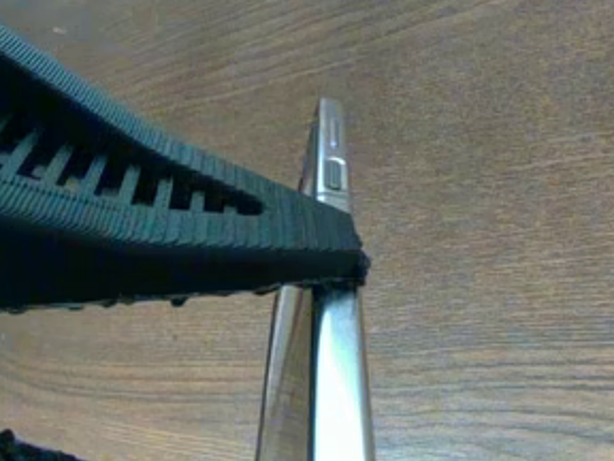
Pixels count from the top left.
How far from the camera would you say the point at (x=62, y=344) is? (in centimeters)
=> Approximately 46.9cm.
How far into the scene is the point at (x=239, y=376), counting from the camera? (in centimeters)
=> Approximately 34.7cm.
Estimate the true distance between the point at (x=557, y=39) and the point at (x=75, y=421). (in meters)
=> Approximately 0.366m.
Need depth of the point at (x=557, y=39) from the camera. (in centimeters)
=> Approximately 24.7cm.
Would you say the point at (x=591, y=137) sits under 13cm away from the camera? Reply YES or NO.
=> NO.
